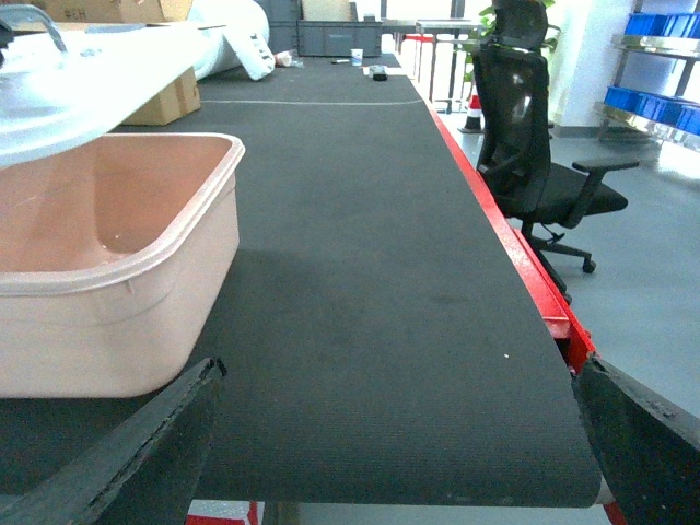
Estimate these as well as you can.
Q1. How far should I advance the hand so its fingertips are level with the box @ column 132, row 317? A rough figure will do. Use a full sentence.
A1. The box @ column 132, row 317 lies ahead of the gripper tips, along the gripper axis, by 0.17 meters.

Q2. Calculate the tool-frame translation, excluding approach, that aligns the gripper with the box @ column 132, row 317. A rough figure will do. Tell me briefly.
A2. It's 0.17 meters left and 0.11 meters down.

